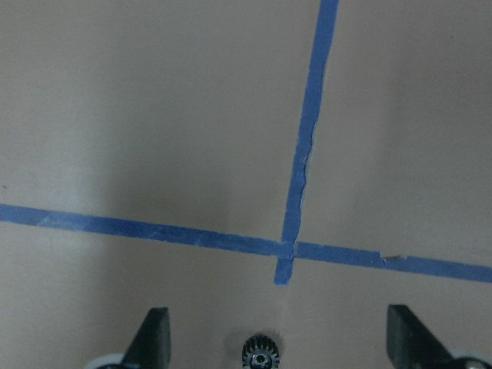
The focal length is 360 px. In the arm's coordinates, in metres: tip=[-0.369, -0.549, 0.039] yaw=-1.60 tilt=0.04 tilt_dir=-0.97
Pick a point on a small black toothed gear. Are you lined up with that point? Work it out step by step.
Small black toothed gear: pixel (260, 351)
Going straight down, the gripper lands at: (267, 276)
Error right in the image ≈ -0.005 m
Error up in the image ≈ -0.043 m
Image right, in the arm's axes = (cos(yaw), sin(yaw)) = (cos(-1.60), sin(-1.60)) = (-0.029, -1.000)
Image up, in the arm's axes = (-sin(yaw), cos(yaw)) = (1.000, -0.029)
Move = error right × image right + error up × image up = -0.005 × (-0.029, -1.000) + (-0.043) × (1.000, -0.029) = (-0.043, 0.006) m
Goal = tip + move = (-0.369, -0.549) + (-0.043, 0.006) = (-0.412, -0.543) m
Distance to move = √((-0.043)² + 0.006²) = 0.043 m
Lined up (within 0.02 m)? 0.043 ≥ 0.02, so no
